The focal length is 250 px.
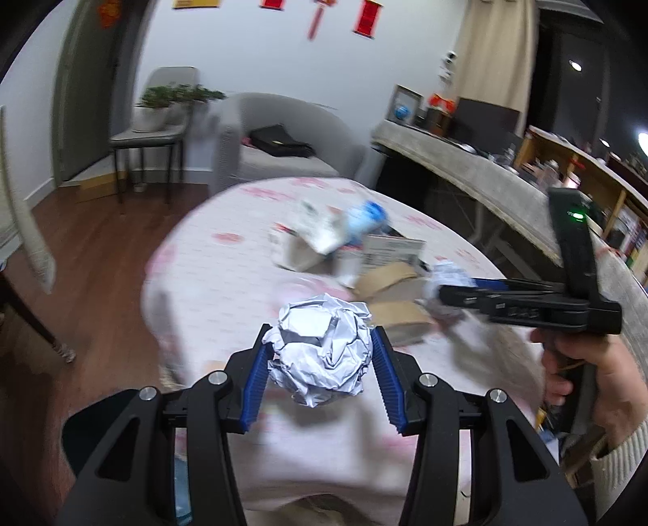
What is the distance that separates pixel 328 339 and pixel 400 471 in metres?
0.10

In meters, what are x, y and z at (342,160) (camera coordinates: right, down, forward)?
(0.103, -0.523, 1.133)

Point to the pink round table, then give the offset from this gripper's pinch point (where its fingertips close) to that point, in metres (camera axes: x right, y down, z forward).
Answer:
(226,250), offset (-0.089, -0.051, 0.091)

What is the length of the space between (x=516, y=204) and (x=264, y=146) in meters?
1.19

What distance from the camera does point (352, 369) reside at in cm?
9.3

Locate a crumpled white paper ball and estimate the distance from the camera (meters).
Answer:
(322, 353), 0.093 meters

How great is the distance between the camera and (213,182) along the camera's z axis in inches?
40.34

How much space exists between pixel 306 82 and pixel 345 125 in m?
0.47

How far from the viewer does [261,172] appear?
99.9 centimetres

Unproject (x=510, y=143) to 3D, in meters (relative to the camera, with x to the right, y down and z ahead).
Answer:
(0.980, -0.645, 0.890)

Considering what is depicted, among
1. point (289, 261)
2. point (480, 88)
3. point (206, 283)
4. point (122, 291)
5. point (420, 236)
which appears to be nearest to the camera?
point (206, 283)

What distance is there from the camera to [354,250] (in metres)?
0.23

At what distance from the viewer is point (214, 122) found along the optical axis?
1283 mm

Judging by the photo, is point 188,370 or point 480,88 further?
point 480,88

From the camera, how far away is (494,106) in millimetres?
1031

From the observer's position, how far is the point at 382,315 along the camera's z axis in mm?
169

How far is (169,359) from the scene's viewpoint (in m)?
0.19

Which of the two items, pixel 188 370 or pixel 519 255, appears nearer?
pixel 188 370

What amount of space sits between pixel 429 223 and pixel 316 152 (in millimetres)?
1042
